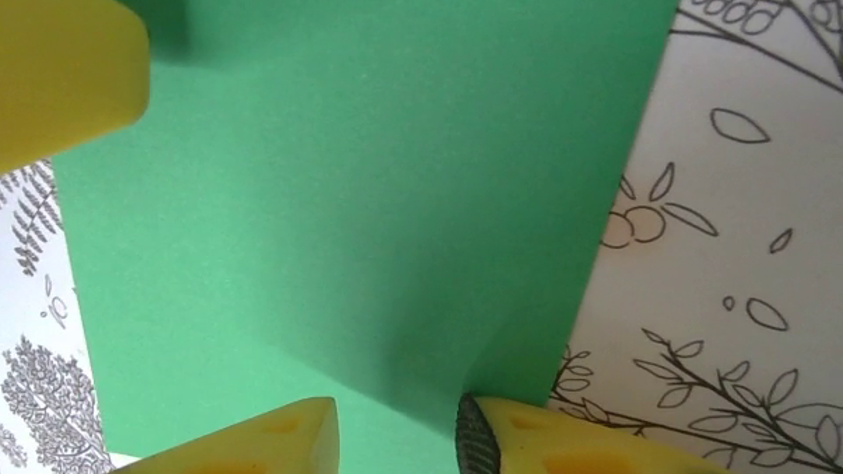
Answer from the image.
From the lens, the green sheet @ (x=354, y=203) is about 9 centimeters away.
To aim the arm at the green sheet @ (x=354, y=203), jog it 1 centimeter to the left and 4 centimeters up.
